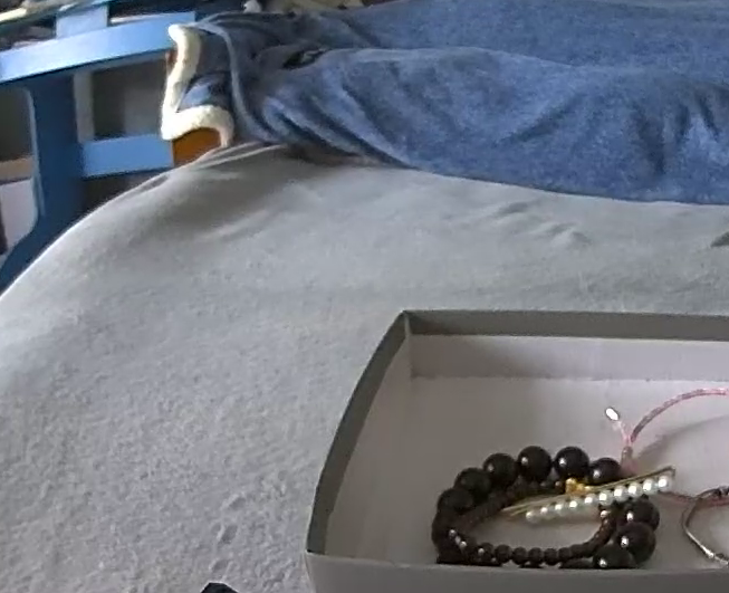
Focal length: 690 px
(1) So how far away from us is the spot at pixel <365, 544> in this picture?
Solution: About 23.1cm.
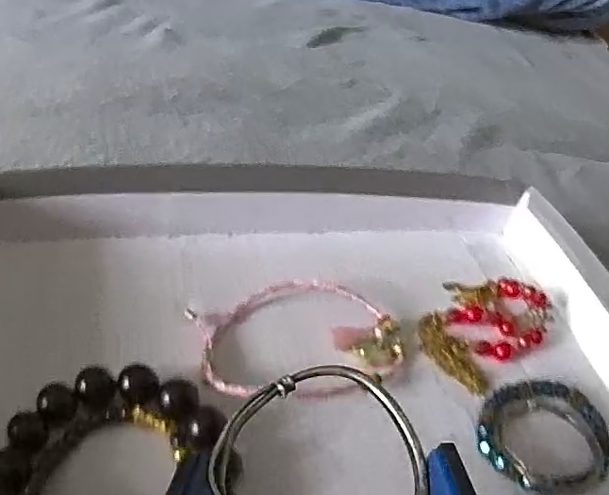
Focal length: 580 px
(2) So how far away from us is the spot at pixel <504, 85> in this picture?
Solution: About 57.4cm.
